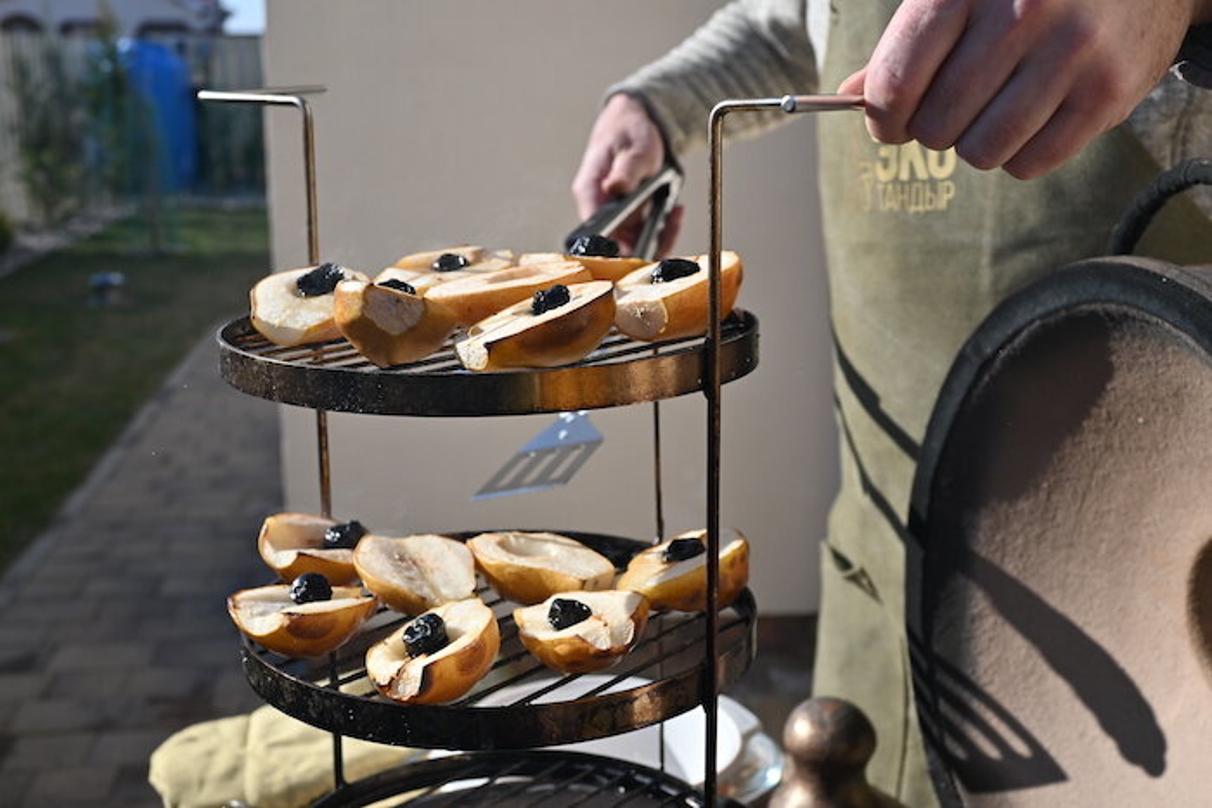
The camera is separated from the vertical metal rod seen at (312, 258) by 134.2 centimetres.
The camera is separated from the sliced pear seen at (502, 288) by 115.3 centimetres.
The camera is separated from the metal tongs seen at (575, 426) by 128.5 centimetres.
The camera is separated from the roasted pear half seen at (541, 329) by 107.3 centimetres.
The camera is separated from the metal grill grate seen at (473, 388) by 105.3 centimetres.
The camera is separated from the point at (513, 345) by 107.4 centimetres.
